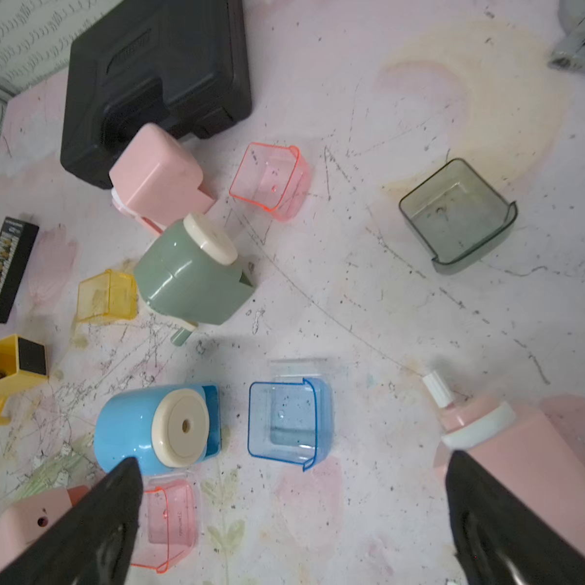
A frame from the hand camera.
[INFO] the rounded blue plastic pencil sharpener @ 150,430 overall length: 97 millimetres
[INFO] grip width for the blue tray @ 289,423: 68 millimetres
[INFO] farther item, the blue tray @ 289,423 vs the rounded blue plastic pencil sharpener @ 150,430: the blue tray
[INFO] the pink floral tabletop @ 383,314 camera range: 247 millimetres
